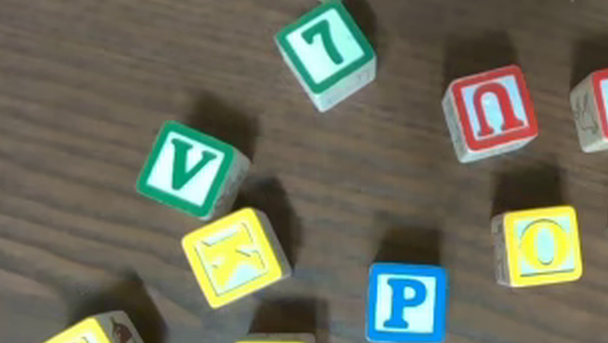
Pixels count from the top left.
Measure how far point (123, 97) and point (37, 221) are from each other. Give it in centimeters. No need to be exact. -> 6 cm.
In this picture, how far from the camera is point (135, 105) (centimeters)? No need to be exact. -> 30 cm.
What's the z-distance of point (466, 181) from the camera (centimeters)? No need to be exact. -> 28 cm.
What depth would a depth sensor at the camera report for point (123, 97) (centimeters)? No need to be exact. -> 30 cm.
Checking: how far is point (147, 327) from point (334, 119) (centimeters)? No need to be exact. -> 12 cm.
Estimate the distance between the camera and point (334, 119). Give it in centimeters. No need to be exact. -> 29 cm.
Where along the depth axis is point (37, 221), counting from the camera (centimeters)? No need to be exact. -> 30 cm.
quick q: point (95, 189) under 50 cm from the cam? -> Yes.
